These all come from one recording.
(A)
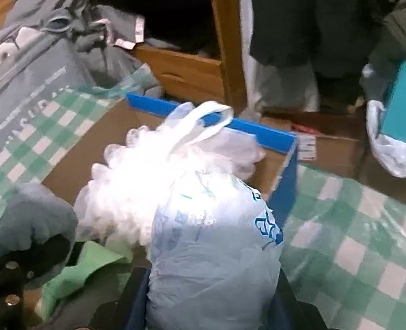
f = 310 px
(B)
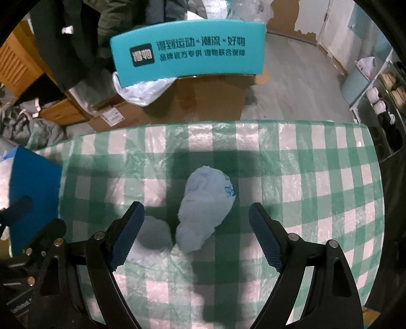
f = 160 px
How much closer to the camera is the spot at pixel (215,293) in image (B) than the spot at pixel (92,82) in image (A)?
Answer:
556 mm
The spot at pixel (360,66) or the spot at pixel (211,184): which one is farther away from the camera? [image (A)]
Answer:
the spot at pixel (360,66)
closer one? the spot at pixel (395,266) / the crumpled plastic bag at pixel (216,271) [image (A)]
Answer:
the crumpled plastic bag at pixel (216,271)
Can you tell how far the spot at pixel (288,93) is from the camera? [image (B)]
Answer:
roughly 665 mm
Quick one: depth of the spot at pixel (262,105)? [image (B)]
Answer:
roughly 649 mm
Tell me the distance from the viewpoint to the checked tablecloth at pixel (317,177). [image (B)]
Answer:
roughly 175 mm
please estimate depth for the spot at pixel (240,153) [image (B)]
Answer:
roughly 190 mm
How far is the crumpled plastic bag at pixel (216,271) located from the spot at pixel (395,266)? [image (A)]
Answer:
roughly 279 mm
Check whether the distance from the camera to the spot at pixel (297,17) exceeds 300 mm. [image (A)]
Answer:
yes
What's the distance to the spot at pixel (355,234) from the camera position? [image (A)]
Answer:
roughly 306 mm
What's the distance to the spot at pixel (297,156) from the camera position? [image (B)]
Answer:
roughly 183 mm
